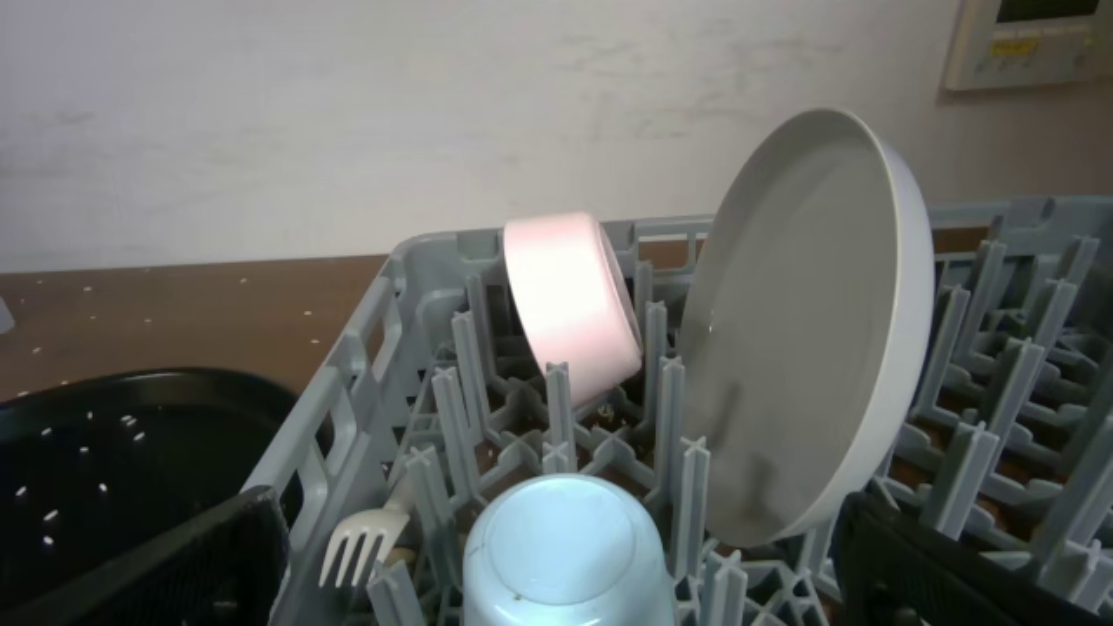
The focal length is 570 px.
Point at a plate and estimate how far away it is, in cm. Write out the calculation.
Location: (806, 327)
Edges: (751, 544), (857, 119)
Span in pixels = √((857 - 751)² + (544 - 119)²) = 438 px
Real span ≈ 17.3 cm
Distance = focal length × real span / span in pixels = 570 × 17.3 / 438 = 22.5 cm
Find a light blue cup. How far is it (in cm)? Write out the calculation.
Location: (562, 553)
Edges: (466, 550), (661, 550)
Span in pixels = 661 - 466 = 195 px
Real span ≈ 5.7 cm
Distance = focal length × real span / span in pixels = 570 × 5.7 / 195 = 16.7 cm
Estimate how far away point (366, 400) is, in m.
0.296
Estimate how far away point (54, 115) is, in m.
0.586
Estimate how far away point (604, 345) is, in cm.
29.3
